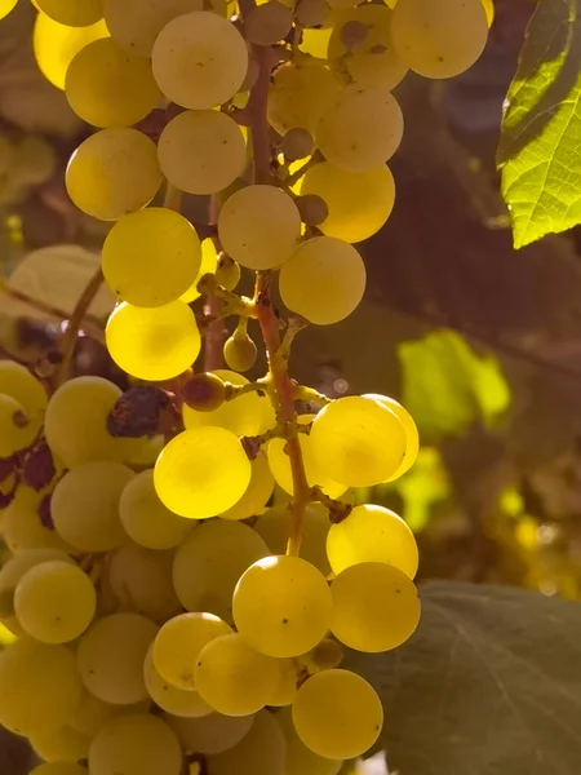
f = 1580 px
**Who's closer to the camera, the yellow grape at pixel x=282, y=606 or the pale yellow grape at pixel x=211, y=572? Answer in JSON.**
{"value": "yellow grape"}

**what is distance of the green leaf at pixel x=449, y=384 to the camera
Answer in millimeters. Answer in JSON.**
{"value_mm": 568}

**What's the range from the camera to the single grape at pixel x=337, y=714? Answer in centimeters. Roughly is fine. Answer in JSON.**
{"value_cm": 24}

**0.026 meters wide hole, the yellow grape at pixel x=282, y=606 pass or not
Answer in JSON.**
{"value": true}

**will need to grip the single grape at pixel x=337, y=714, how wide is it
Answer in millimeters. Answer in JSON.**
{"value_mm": 14}

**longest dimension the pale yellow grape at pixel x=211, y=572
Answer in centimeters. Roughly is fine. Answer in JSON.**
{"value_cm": 2}

